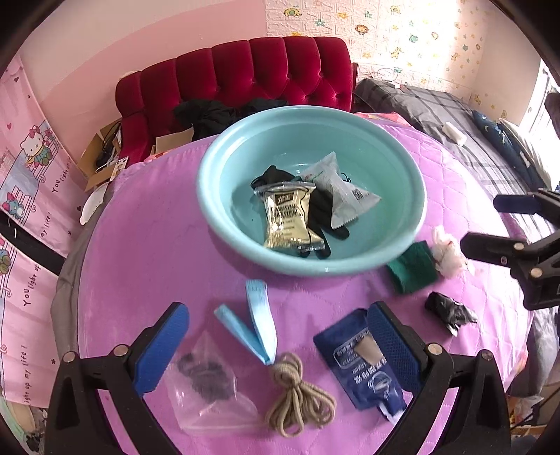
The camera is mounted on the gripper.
Next: the green cloth seen at (x=413, y=267) or the light blue strap seen at (x=256, y=321), which is closer to the camera?

It's the light blue strap.

Need depth of the point at (x=105, y=282) from the camera. Give it in mm.

257 mm from the camera.

Taking depth into account, what's the distance between the gold packet seen at (x=286, y=221) and the teal basin seen at (x=217, y=206)? Give it in mm.

I'd say 83 mm.

Out of the teal basin seen at (x=217, y=206) and the gold packet seen at (x=286, y=221), which is closer in?

Going with the teal basin.

How far is the red tufted sofa seen at (x=244, y=77) from me, looking through this camera? Give it in mm.

About 806 mm.

How far back from the lens is the black cloth seen at (x=323, y=214)? Give it in mm.

273 mm.

Tell me if the point at (x=294, y=136) is nearer to the camera than 100 mm. Write 1 for yes and 0 for no.

0

Depth reading at the grey packet seen at (x=345, y=195)? Give it in mm.

249 mm or so.

